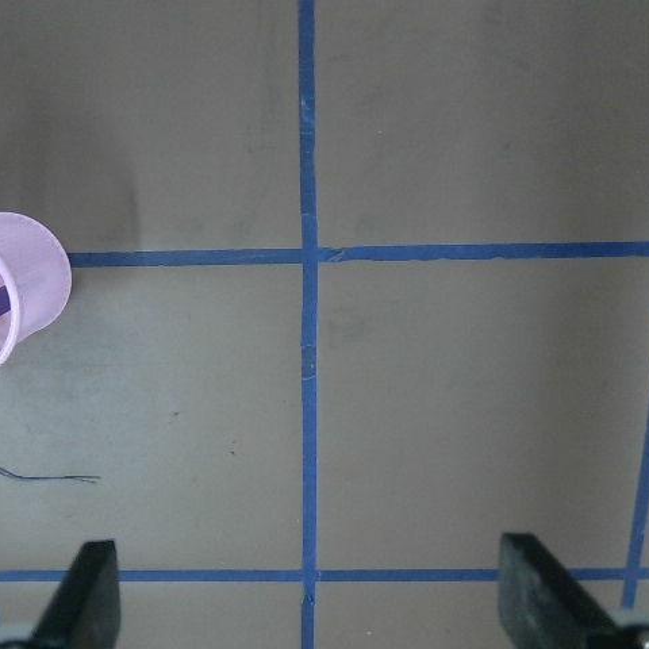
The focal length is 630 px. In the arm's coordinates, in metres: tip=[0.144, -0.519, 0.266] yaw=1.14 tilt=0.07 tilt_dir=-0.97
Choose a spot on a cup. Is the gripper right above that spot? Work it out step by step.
Cup: at (41, 281)
Going straight down, the gripper lands at: (290, 342)
Error right in the picture ~ -0.146 m
Error up in the picture ~ 0.050 m
Picture right, in the arm's axes = (cos(yaw), sin(yaw)) = (cos(1.14), sin(1.14)) = (0.418, 0.909)
Picture up, in the arm's axes = (-sin(yaw), cos(yaw)) = (-0.909, 0.418)
Move = error right * picture right + error up * picture up = -0.146 * (0.418, 0.909) + 0.050 * (-0.909, 0.418) = (-0.106, -0.112) m
New position = tip + move = (0.144, -0.519) + (-0.106, -0.112) = (0.038, -0.631) m
Length of the move = sqrt((-0.106)**2 + (-0.112)**2) = 0.154 m
Lined up (within 0.02 m)? 0.154 >= 0.02, so no
